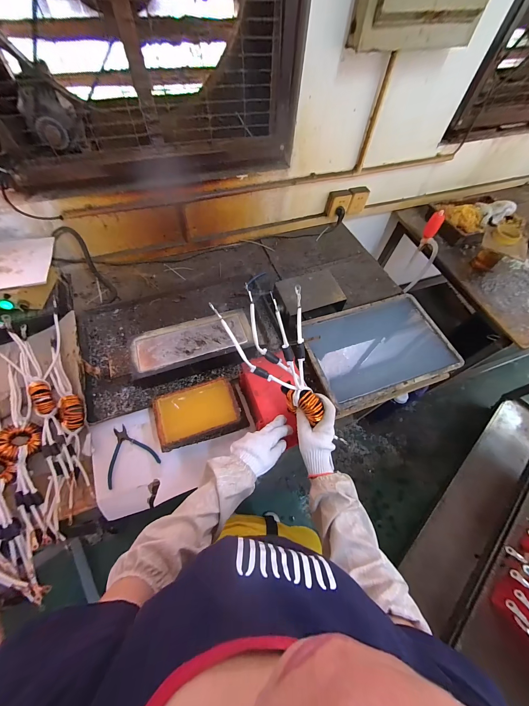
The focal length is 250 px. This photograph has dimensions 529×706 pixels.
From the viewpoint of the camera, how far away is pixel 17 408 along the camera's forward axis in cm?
65.8

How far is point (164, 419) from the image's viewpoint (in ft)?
2.075

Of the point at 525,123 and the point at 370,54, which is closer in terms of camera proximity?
the point at 370,54

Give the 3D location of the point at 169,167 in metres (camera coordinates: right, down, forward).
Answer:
(-0.294, -0.566, 0.797)

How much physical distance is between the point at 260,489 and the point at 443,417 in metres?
1.146

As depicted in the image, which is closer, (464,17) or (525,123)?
(464,17)

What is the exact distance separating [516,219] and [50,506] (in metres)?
1.975

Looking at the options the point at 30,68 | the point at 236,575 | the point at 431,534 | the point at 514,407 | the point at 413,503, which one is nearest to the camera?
the point at 236,575

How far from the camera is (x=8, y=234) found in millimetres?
781

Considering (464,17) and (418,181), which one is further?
(418,181)

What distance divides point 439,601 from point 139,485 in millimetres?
1044

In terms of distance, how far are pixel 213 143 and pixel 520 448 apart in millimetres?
1898

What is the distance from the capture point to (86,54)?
0.650 meters

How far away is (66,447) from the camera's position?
0.608 meters

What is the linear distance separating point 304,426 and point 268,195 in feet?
2.915

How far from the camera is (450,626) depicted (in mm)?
716

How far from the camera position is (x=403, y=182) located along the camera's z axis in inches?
45.65

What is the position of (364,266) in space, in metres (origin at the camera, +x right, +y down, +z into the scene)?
(0.400, -0.343, 1.037)

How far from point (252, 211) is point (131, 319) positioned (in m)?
0.615

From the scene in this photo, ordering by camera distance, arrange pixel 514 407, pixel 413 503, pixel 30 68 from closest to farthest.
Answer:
pixel 30 68 → pixel 413 503 → pixel 514 407

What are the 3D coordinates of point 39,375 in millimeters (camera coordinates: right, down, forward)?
(-610, 63, 678)

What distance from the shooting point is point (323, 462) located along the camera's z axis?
19.19 inches

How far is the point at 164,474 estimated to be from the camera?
2.027 feet
